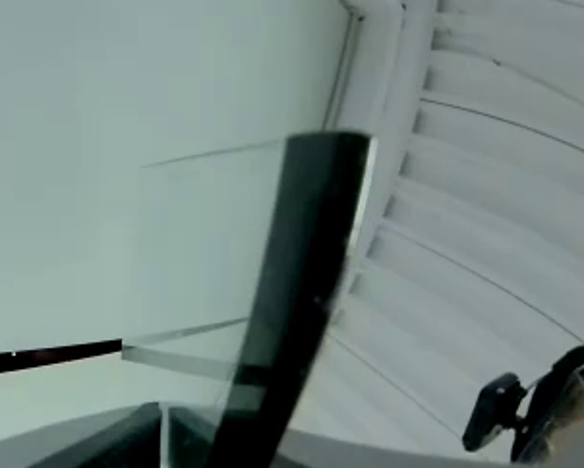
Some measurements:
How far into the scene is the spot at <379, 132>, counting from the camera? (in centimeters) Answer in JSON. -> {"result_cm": 157.1}
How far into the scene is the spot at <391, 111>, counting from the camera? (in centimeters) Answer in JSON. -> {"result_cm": 156.2}
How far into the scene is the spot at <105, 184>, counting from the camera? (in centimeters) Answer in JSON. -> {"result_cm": 73.7}
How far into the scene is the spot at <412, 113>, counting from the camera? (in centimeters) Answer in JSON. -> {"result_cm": 164.7}
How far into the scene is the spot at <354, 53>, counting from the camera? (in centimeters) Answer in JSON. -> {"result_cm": 150.9}
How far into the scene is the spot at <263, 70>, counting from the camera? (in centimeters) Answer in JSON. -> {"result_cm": 108.9}
